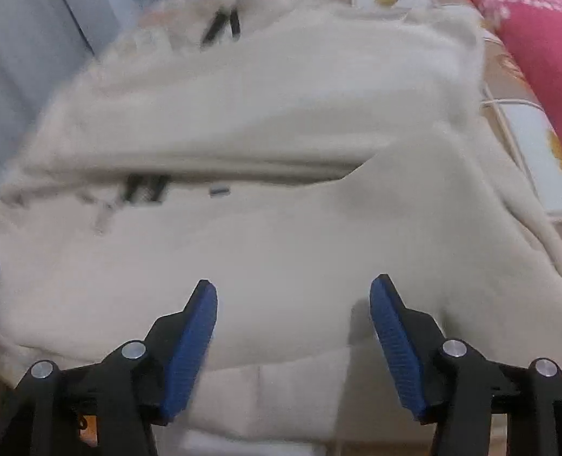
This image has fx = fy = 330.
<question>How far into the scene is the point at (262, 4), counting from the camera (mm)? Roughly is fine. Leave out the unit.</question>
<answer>301</answer>
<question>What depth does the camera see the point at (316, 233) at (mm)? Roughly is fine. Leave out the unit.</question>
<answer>164</answer>
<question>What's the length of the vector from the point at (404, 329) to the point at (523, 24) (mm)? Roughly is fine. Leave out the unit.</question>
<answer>313</answer>
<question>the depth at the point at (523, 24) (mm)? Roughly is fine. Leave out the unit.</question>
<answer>204</answer>
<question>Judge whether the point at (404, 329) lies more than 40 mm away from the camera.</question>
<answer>Yes.</answer>
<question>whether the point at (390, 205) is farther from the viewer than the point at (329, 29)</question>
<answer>No.</answer>
